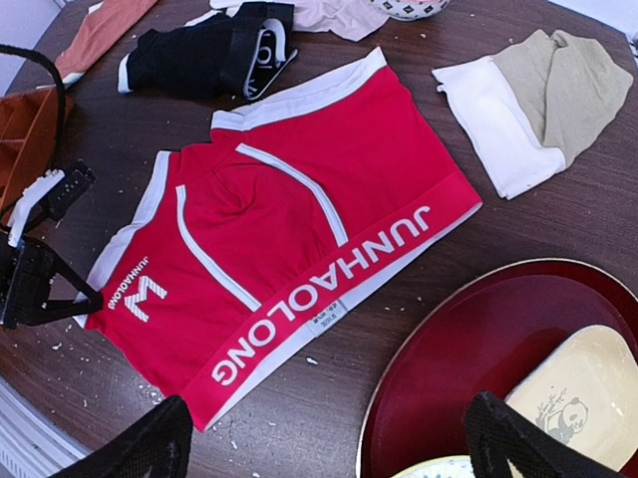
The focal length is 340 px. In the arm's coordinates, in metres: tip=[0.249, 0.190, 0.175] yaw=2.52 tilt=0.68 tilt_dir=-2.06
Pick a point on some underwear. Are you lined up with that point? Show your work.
Underwear: pixel (264, 229)
Where the gripper would land if lowered straight down: (352, 362)
Error right in the picture ≈ -0.068 m
Error up in the picture ≈ 0.109 m
Picture right, in the arm's axes = (cos(yaw), sin(yaw)) = (cos(2.52), sin(2.52)) = (-0.813, 0.582)
Picture up, in the arm's axes = (-sin(yaw), cos(yaw)) = (-0.582, -0.813)
Move = error right × picture right + error up × picture up = -0.068 × (-0.813, 0.582) + 0.109 × (-0.582, -0.813) = (-0.008, -0.128) m
Target = tip + move = (0.249, 0.190) + (-0.008, -0.128) = (0.241, 0.062) m
Length of the move = √((-0.008)² + (-0.128)²) = 0.128 m
Lined up (within 0.02 m)? 0.128 ≥ 0.02, so no
